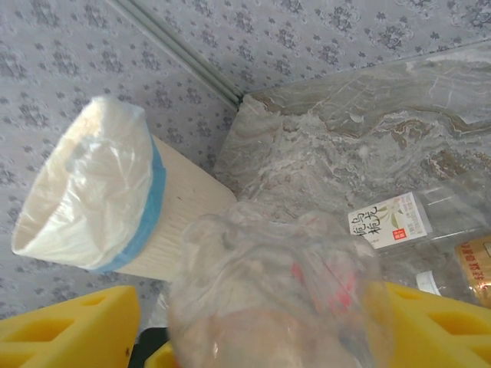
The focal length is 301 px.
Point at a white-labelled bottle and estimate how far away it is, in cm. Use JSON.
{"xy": [387, 219], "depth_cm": 34.5}
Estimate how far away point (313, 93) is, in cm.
60.0
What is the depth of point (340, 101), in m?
0.544
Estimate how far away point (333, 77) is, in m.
0.583
